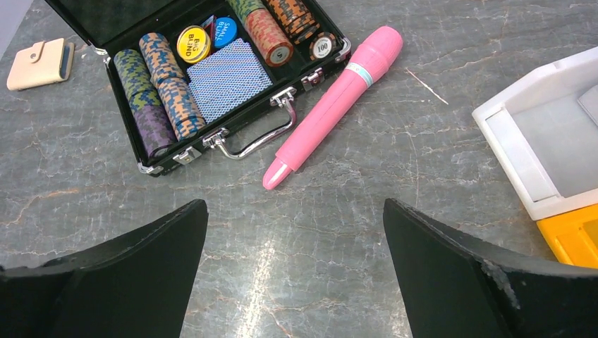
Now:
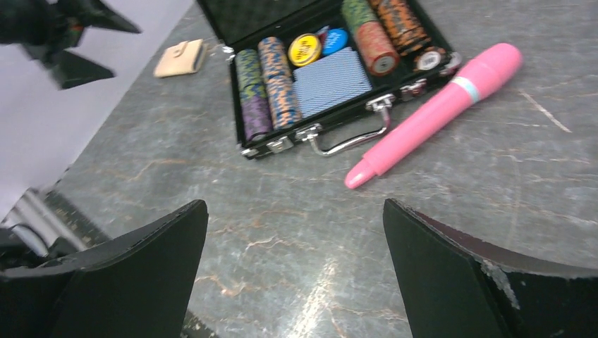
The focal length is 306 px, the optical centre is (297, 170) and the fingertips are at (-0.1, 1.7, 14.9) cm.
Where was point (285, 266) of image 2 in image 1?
[219, 281]
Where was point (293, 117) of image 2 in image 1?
[196, 124]
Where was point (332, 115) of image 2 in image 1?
[237, 116]
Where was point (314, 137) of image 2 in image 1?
[223, 142]
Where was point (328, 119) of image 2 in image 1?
[233, 121]
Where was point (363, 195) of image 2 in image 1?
[283, 193]
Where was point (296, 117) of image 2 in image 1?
[199, 123]
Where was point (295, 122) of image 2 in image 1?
[199, 129]
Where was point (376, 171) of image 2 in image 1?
[291, 167]
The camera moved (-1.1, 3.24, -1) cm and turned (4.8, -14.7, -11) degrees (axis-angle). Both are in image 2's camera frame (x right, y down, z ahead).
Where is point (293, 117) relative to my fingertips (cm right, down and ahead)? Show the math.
Match in image 1: (196, 124)
Lens distortion: small
Without the rotation = (196, 124) rotated by (-4.8, 14.7, 11) degrees = (286, 141)
Parallax in y = 141 - 117 = 24 px
Pixels from centre = 141 - 170 = -29 px
Depth = (focal length * move down - pixels from centre * move ahead) / parallax = (306 * 3.24 - (-29) * (-1)) / 24 = (991.44 - 29) / 24 = 962.44 / 24 = 40.1 cm
Right of the camera = (x - centre x) * depth / focal length = (293 - 297) * 40.1 / 306 = -0.5 cm
Down from the camera = (y - centre y) * depth / focal length = (117 - 170) * 40.1 / 306 = -6.9 cm
From the fingertips = (right, down, depth) - fingertips = (-0.5, -6.9, 40.1) - (-0.1, 1.7, 14.9) = (-0.4, -8.6, 25.2) cm
Between the fingers? no
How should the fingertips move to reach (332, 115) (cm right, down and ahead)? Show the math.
Match in image 1: (237, 116)
Lens distortion: small
Without the rotation = (237, 116) rotated by (-4.8, 14.7, 11) degrees = (325, 140)
Parallax in y = 140 - 115 = 25 px
Pixels from centre = 140 - 170 = -30 px
Depth = (focal length * move down - pixels from centre * move ahead) / parallax = (306 * 3.24 - (-30) * (-1)) / 25 = (991.44 - 30) / 25 = 961.44 / 25 = 38.5 cm
Right of the camera = (x - centre x) * depth / focal length = (332 - 297) * 38.5 / 306 = 4.4 cm
Down from the camera = (y - centre y) * depth / focal length = (115 - 170) * 38.5 / 306 = -6.9 cm
From the fingertips = (right, down, depth) - fingertips = (4.4, -6.9, 38.5) - (-0.1, 1.7, 14.9) = (4.5, -8.6, 23.6) cm
Between the fingers? no
